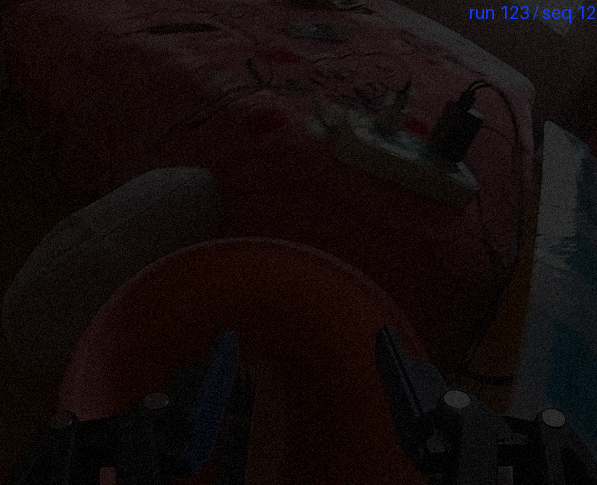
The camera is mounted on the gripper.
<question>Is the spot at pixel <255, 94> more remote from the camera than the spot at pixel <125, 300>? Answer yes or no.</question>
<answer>Yes.</answer>
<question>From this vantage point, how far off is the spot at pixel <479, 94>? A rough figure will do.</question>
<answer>0.65 metres.</answer>
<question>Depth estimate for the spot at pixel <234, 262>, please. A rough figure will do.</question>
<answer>0.22 metres.</answer>
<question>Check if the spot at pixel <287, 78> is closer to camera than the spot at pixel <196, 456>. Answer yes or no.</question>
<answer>No.</answer>
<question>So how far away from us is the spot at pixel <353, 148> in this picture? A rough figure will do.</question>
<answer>0.31 metres.</answer>
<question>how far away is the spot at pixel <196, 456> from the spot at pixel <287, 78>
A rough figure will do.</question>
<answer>0.50 metres.</answer>
